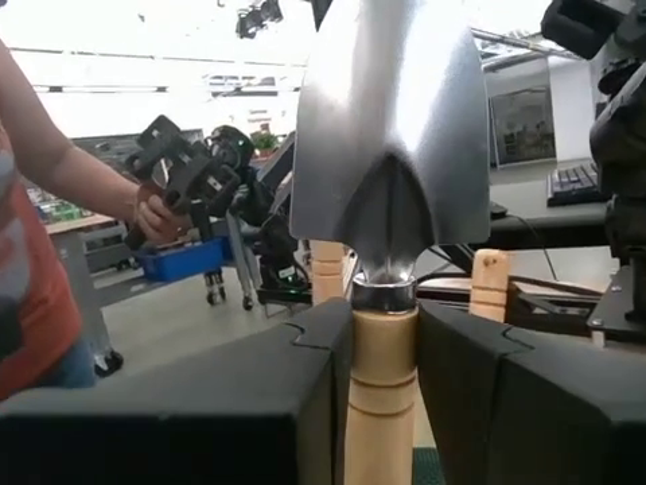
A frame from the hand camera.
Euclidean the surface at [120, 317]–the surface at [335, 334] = 435.6 centimetres.
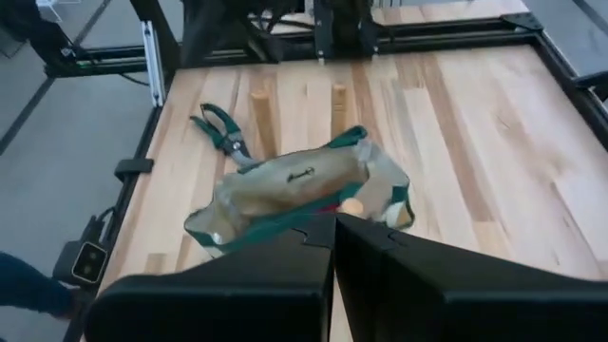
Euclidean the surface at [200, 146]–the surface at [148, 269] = 21.1 centimetres.
